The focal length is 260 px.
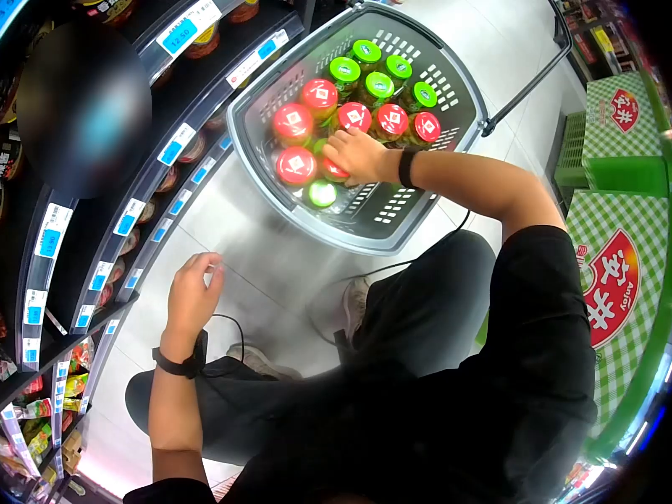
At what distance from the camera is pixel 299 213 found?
14.93 inches

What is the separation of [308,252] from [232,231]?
0.797 feet

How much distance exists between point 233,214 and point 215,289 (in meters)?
0.421

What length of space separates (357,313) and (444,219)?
0.464 metres

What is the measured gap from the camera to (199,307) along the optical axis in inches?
12.49

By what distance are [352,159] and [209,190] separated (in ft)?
1.663

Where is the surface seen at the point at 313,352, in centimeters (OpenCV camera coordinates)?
(-7.2, 35.1, 85.1)

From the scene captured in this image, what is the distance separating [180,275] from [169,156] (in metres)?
0.216

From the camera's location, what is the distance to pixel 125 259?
536 mm

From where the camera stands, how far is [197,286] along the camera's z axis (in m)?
0.321

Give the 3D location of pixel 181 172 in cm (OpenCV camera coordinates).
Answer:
(-37.3, -19.4, 52.4)

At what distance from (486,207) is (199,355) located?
46.0 centimetres

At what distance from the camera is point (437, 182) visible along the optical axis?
13.15 inches

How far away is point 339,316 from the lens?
0.834m

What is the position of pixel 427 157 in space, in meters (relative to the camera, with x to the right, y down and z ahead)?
(0.137, -0.135, 0.342)

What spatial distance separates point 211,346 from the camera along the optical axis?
76.0 centimetres

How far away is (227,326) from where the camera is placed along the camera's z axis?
0.754 m

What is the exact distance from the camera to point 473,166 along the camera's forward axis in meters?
0.293
